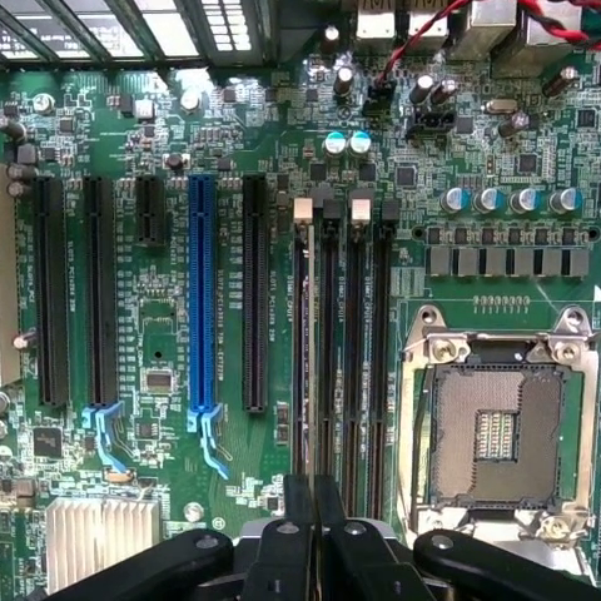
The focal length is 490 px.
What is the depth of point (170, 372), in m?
0.200
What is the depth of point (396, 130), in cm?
18.8
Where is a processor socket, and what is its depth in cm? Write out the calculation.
Location: (495, 431)
Edges: (400, 417), (595, 426)
Size in pixels = sqrt((595 - 400)**2 + (426 - 417)**2) = 195 px
Physical size ~ 7.7 cm
Depth = focal length * physical size / size in pixels = 490 * 7.7 / 195 = 19.3 cm
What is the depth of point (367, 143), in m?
0.181
